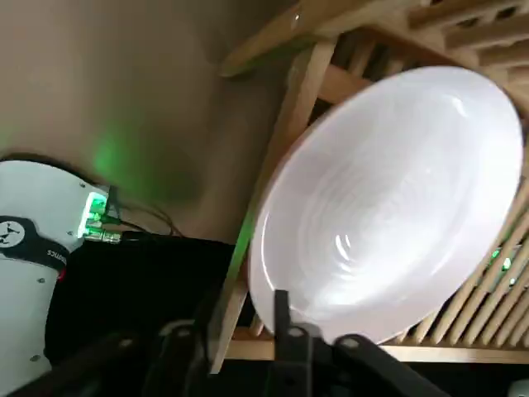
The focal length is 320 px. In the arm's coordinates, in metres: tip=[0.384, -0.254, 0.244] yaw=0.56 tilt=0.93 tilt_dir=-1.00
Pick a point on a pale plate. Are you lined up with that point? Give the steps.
Pale plate: at (384, 207)
Where the gripper would land if lowered straight down: (249, 248)
Error right in the picture ~ 0.090 m
Error up in the picture ~ -0.030 m, ignoring height (the point only appears above the landing spot because of the viewpoint)
Picture right, in the arm's axes = (cos(yaw), sin(yaw)) = (cos(0.56), sin(0.56)) = (0.847, 0.531)
Picture up, in the arm's axes = (-sin(yaw), cos(yaw)) = (-0.531, 0.847)
Move = error right * picture right + error up * picture up = 0.090 * (0.847, 0.531) + (-0.030) * (-0.531, 0.847) = (0.092, 0.022) m
Target = tip + move = (0.384, -0.254) + (0.092, 0.022) = (0.476, -0.232) m
Distance to move = sqrt(0.092**2 + 0.022**2) = 0.095 m
Lined up (within 0.02 m)? 0.095 >= 0.02, so no
